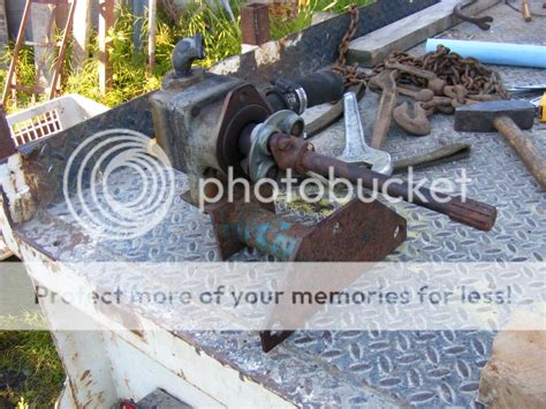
distance from the rusty machine part at 271,150 to the rusted steel bracket at 308,241 is roughly 0.13 m
Between the metal shaft and the rusty chain at 425,62, the one lying at greater depth is the rusty chain.
For the sledgehammer head versus the rusty machine part at 271,150, the deeper object is the sledgehammer head.
The rusted steel bracket has a depth from the camera of 1.18 m.
In this image, the depth of the surface at 370,220 is roughly 1.27 m.
